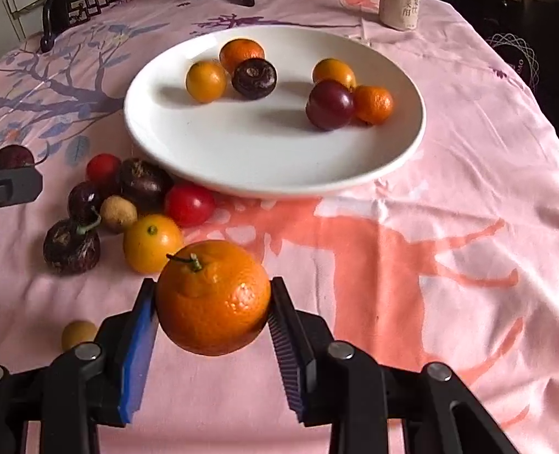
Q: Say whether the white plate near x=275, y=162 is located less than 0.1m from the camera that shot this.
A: Nope
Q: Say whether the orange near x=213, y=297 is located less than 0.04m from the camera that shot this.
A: Nope
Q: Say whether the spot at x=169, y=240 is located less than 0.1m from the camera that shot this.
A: Nope
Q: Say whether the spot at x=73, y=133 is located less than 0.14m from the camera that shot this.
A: Nope
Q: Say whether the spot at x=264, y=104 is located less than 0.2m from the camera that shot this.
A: Nope
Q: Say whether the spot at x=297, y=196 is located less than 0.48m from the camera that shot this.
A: Yep
